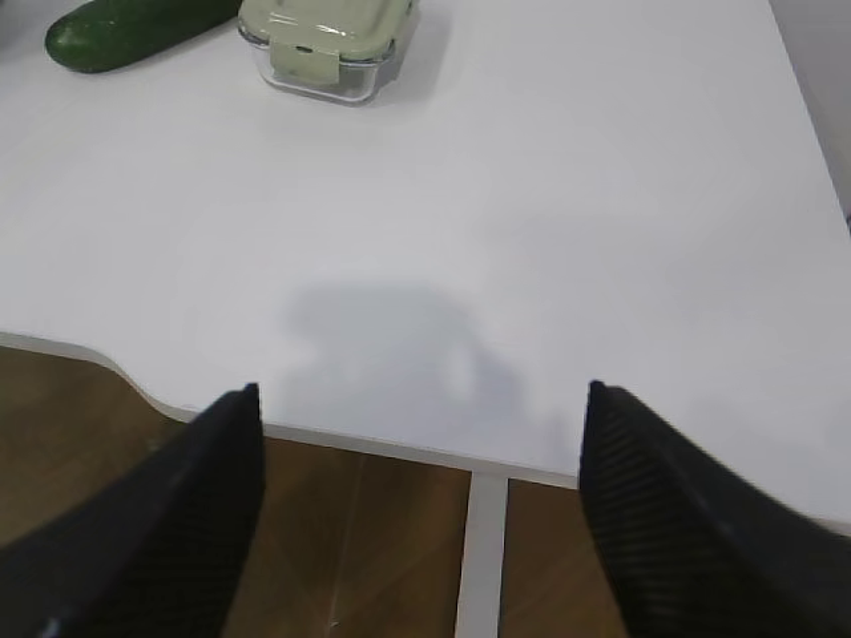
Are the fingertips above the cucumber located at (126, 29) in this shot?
no
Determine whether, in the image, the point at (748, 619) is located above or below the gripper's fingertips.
below
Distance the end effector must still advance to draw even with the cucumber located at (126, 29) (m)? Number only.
0.377
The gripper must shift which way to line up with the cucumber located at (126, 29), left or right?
left
